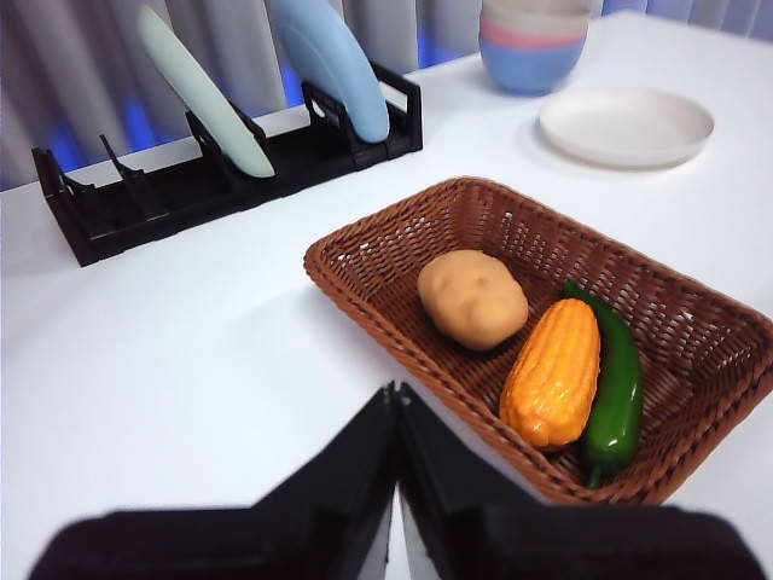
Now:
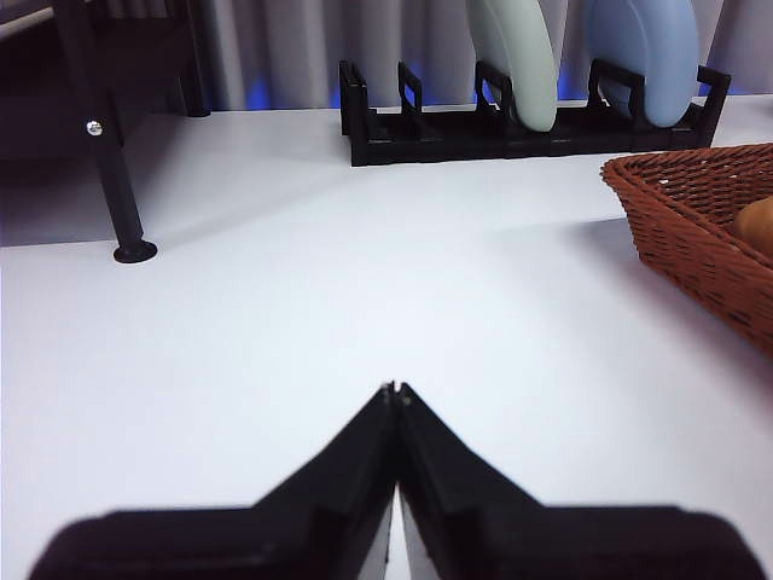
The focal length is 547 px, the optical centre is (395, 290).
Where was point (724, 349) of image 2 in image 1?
hidden
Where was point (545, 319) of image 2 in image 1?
[284, 420]
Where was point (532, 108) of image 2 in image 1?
[248, 163]
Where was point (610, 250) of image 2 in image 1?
[339, 311]
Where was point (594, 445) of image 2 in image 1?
hidden
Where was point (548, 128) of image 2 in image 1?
[271, 173]
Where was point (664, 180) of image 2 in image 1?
[365, 244]
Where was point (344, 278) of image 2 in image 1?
[89, 436]
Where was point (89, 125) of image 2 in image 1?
out of view
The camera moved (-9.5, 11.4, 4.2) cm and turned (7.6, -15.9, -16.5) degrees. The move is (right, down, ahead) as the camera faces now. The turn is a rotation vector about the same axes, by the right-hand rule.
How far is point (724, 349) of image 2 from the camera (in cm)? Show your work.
Same point in image 1: hidden, so can't triangulate
Depth ≈ 32.1 cm
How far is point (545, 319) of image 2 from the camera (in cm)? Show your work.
Same point in image 1: (284, 420)
Lens distortion: small
With the camera's turn undone = (284, 420) rotated by (-7.6, 15.9, 16.5) degrees = (391, 478)
Disparity in y = 478 − 319 = 159 px
Pixels from centre = 478 − 290 = 188 px
Depth = (focal length × move down − pixels from centre × move ahead) / disparity = (547 × 11.4 − 188 × 4.2) / 159 = (6235.8 − 789.6) / 159 = 5446.2 / 159 = 34.3 cm
